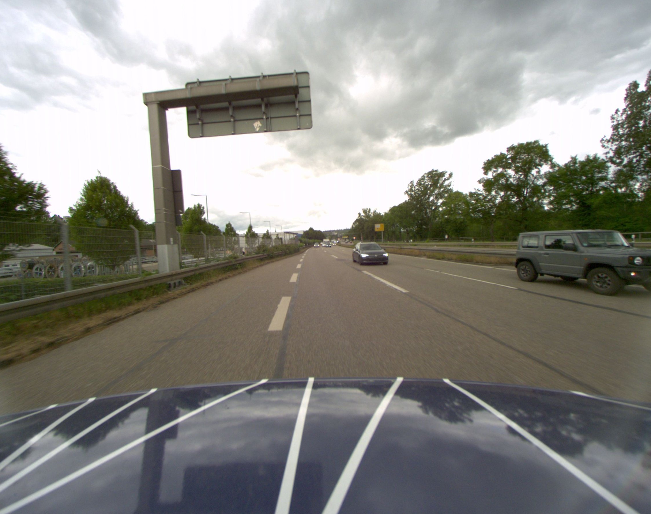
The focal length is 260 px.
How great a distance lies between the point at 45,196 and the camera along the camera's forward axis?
7.66m

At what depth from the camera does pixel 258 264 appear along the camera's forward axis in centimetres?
1934

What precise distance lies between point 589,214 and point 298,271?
1421 inches

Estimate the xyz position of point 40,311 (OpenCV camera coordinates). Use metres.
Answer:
(-5.06, 0.96, 4.40)

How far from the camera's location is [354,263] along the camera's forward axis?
701 inches

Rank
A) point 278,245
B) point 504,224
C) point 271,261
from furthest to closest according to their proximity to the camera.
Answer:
1. point 504,224
2. point 278,245
3. point 271,261

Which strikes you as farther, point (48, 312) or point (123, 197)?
point (123, 197)

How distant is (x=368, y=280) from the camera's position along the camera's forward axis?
1022 centimetres

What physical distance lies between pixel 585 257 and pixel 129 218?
20.8 m

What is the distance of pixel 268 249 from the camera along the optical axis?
23.5 metres

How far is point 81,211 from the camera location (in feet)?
46.8

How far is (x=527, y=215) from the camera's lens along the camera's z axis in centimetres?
4011

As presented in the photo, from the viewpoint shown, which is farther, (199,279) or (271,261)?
(271,261)

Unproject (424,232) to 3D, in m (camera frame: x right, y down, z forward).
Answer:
(27.83, -7.15, 76.20)

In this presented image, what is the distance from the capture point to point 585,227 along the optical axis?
32309 millimetres

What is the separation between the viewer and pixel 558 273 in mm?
8296

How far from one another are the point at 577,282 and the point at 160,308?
12717 mm

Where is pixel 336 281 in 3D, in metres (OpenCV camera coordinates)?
(0.37, 0.93, 10.39)

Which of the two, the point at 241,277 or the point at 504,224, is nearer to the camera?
the point at 241,277

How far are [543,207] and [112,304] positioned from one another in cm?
4963

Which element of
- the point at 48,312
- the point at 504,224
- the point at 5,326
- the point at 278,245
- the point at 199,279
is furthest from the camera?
the point at 504,224

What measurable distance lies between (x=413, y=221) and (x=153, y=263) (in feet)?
226

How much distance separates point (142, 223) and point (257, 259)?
25.7 ft
